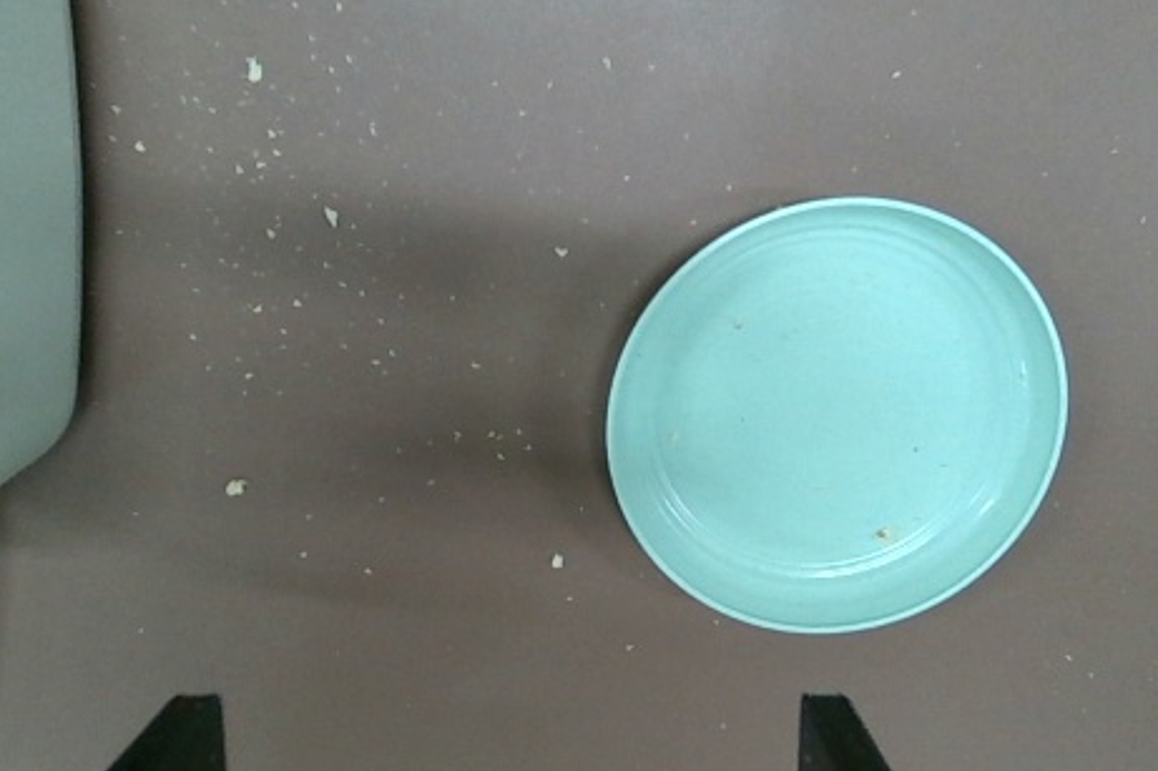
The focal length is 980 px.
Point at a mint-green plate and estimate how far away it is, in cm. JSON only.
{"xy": [837, 405], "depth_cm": 43.5}
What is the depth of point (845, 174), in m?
0.41
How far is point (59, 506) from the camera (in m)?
0.44
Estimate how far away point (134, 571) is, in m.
0.45
